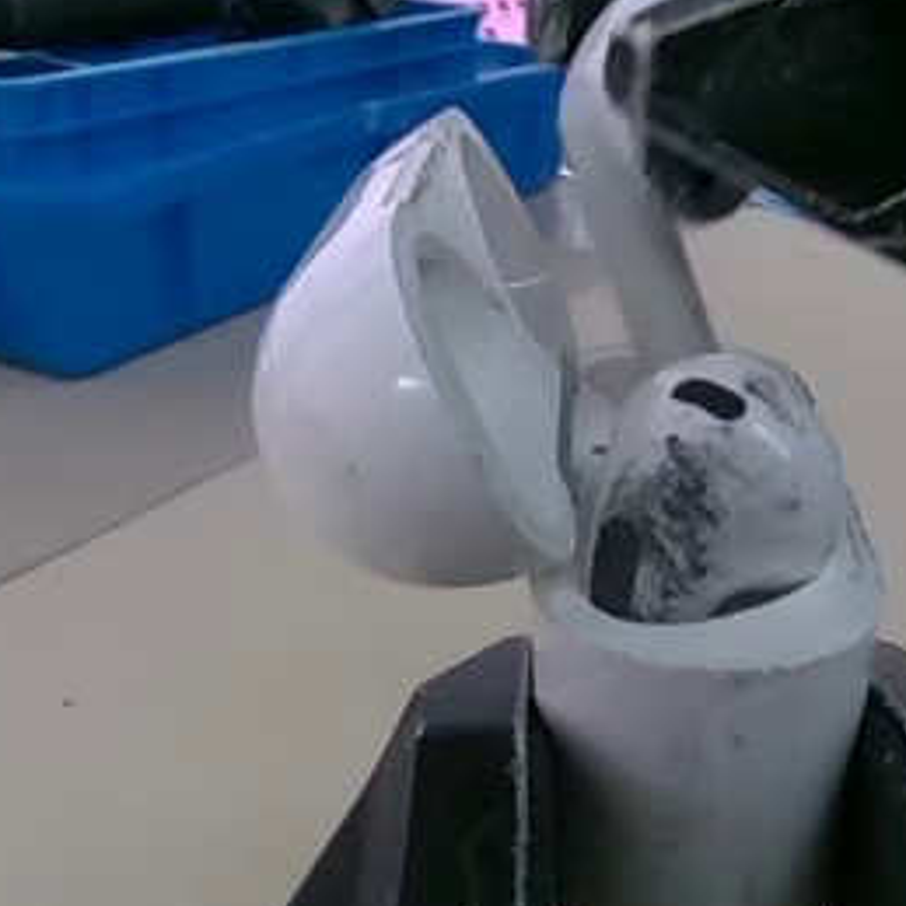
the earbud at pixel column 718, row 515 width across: 1.3 cm.
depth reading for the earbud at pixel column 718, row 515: 7.2 cm.
